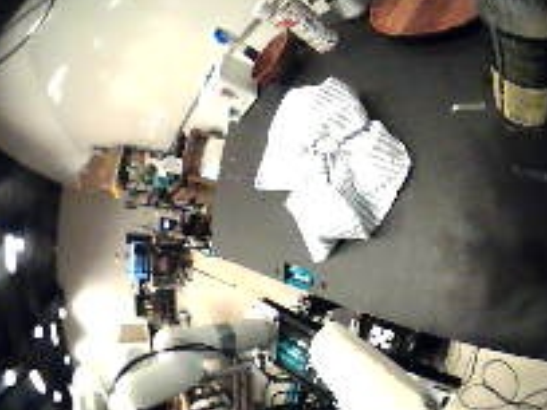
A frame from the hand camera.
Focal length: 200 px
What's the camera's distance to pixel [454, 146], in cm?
20.7 centimetres

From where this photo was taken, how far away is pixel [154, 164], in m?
1.411 metres

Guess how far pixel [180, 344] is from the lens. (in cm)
37.1 centimetres

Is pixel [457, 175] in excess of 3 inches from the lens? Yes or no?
Yes

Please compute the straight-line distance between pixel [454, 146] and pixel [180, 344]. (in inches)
24.7 inches

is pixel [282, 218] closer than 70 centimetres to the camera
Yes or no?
Yes

